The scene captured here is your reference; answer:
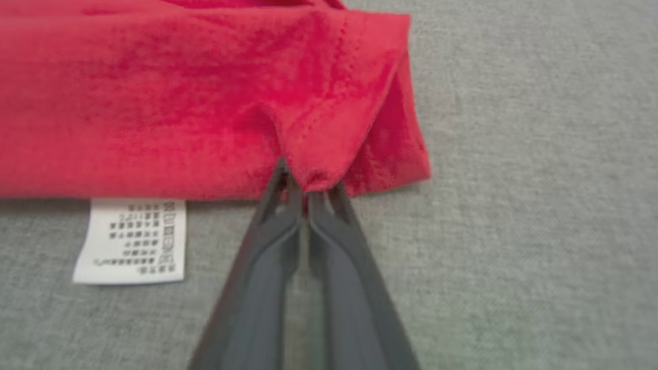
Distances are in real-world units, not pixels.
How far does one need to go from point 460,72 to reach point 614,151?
56 millimetres

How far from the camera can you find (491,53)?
0.152m

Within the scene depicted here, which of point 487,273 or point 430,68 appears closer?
point 487,273

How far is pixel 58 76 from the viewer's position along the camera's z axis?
9.3cm

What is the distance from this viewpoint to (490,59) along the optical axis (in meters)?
0.150

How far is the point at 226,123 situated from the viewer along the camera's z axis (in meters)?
0.104

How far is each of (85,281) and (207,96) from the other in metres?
0.056

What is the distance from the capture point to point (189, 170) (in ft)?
0.332

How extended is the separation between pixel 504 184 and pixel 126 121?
0.358 feet

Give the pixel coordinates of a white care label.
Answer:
[133, 241]

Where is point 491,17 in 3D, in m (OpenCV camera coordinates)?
(0.072, -0.074, 0.168)

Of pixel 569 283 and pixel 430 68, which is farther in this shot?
pixel 430 68

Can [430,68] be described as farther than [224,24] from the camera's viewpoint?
Yes

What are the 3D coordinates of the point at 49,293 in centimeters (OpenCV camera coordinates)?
(-7.0, 2.7, 9.5)

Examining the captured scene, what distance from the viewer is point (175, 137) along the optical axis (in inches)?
4.02

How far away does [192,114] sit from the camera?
0.102m

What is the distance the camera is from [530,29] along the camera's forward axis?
164mm

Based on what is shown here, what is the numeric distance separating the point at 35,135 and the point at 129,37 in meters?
0.036
